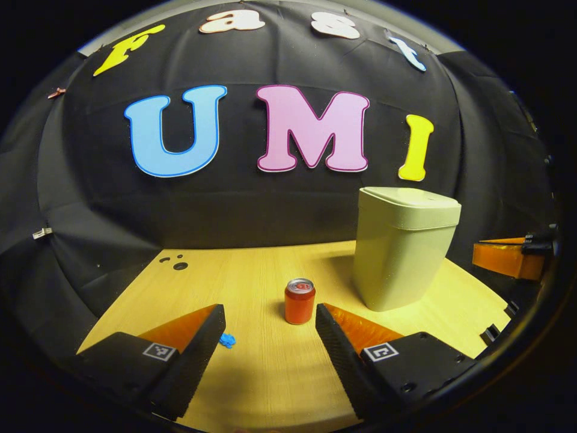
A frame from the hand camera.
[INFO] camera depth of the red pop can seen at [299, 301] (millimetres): 337
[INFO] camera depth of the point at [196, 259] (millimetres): 631
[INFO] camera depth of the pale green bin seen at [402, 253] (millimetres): 306
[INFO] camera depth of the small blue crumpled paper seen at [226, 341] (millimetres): 286
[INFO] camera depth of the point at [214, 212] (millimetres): 606
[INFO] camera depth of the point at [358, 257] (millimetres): 480
